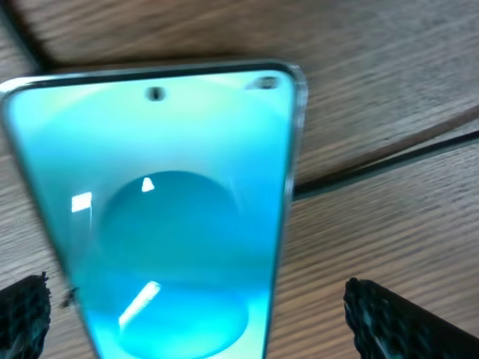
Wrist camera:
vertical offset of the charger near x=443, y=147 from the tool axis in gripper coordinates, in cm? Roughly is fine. up by 3 centimetres
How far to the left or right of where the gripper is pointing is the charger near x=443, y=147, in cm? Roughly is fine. right by 9 centimetres
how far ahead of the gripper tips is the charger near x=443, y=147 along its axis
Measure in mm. 39 millimetres
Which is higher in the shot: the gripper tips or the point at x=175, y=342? the gripper tips
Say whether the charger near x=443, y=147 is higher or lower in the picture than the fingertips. higher
